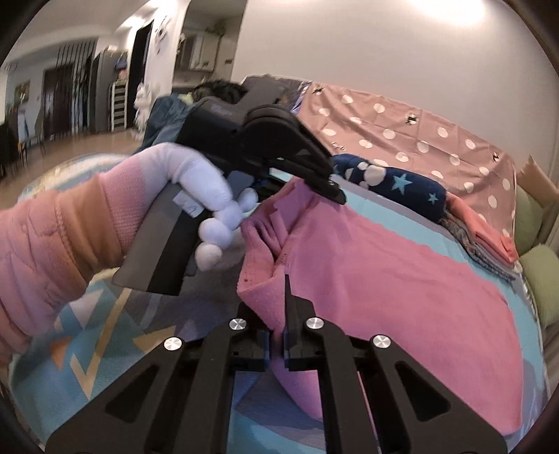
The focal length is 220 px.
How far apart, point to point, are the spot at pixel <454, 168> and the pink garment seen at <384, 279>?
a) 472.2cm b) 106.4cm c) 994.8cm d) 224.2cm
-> b) 106.4cm
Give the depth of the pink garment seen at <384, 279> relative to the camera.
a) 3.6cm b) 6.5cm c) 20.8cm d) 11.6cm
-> c) 20.8cm
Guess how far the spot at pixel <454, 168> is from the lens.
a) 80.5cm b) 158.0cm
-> a) 80.5cm
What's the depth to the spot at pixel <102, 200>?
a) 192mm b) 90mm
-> b) 90mm
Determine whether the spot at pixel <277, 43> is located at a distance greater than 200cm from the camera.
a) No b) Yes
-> a) No
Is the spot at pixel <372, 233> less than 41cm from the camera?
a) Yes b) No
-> a) Yes
